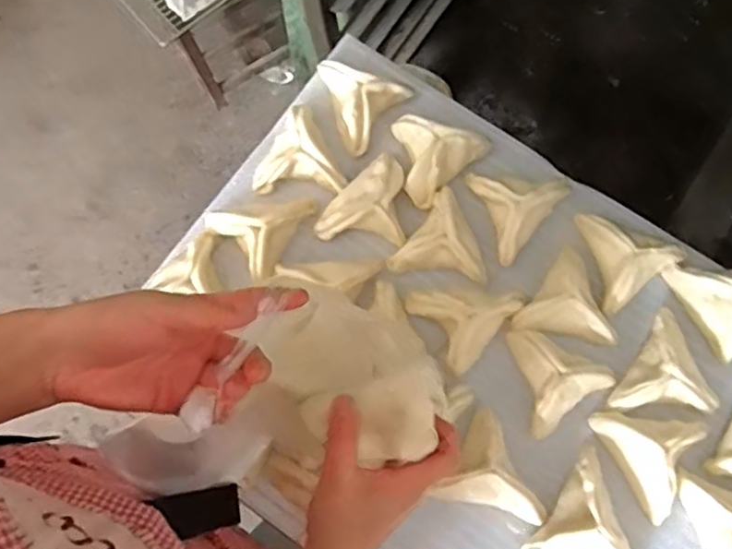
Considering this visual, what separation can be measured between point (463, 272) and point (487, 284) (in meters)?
0.03

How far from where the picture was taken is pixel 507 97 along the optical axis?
59.14 inches

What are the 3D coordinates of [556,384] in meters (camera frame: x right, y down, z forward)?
(0.191, 0.110, 0.636)

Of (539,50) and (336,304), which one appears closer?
(336,304)

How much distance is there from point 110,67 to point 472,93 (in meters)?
0.84

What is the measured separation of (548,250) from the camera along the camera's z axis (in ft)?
2.32

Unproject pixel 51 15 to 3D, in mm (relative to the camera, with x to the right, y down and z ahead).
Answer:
(-735, -607, 1556)

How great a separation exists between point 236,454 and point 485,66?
131.0cm

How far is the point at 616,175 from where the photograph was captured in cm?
139.1

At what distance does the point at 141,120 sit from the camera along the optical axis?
150.9cm

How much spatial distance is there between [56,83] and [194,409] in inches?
55.29

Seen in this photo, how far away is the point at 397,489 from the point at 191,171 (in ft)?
3.90

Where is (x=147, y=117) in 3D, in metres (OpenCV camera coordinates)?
(-0.499, -0.359, 1.506)

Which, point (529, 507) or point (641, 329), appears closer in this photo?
point (529, 507)

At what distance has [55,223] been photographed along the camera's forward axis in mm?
1465

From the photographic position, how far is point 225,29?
140.9cm

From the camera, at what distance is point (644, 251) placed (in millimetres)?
660

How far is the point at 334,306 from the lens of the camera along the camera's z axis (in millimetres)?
545

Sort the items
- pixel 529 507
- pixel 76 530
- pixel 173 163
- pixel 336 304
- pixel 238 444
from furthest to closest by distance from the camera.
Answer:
pixel 173 163 → pixel 529 507 → pixel 336 304 → pixel 238 444 → pixel 76 530

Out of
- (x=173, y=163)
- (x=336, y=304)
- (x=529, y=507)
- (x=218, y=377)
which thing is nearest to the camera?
(x=218, y=377)

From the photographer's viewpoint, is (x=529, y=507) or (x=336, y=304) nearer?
(x=336, y=304)

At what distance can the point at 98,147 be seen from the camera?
4.983ft

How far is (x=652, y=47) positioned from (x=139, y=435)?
1.51 meters
